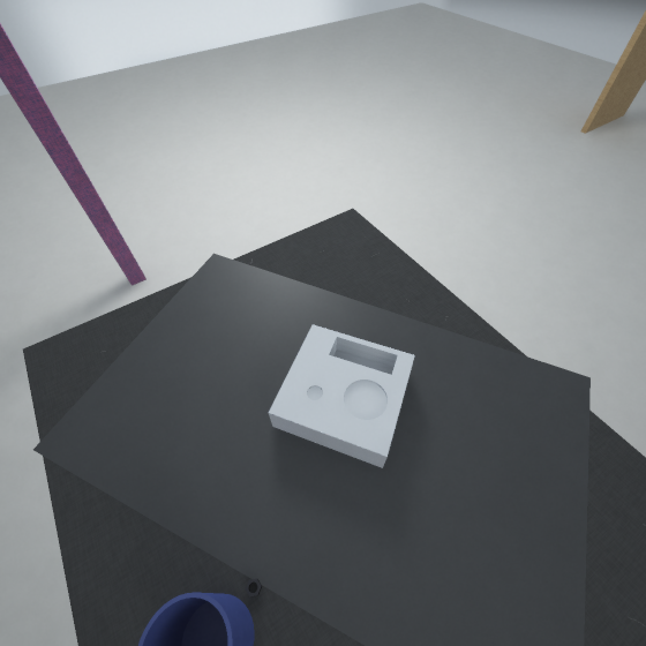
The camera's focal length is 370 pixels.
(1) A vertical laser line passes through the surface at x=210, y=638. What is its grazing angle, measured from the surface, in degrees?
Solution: 90 degrees.
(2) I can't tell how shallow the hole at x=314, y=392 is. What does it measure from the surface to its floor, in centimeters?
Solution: 0.3 centimetres.
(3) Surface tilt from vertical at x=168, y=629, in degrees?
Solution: 0 degrees.
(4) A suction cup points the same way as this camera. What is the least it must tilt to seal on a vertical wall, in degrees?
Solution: 53 degrees.
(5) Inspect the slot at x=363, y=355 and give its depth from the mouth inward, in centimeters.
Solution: 3.0 centimetres.
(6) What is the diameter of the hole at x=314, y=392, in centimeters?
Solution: 1.9 centimetres.
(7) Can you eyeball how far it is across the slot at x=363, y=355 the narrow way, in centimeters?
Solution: 2.9 centimetres.
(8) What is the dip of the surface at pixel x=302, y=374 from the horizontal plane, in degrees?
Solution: 0 degrees.
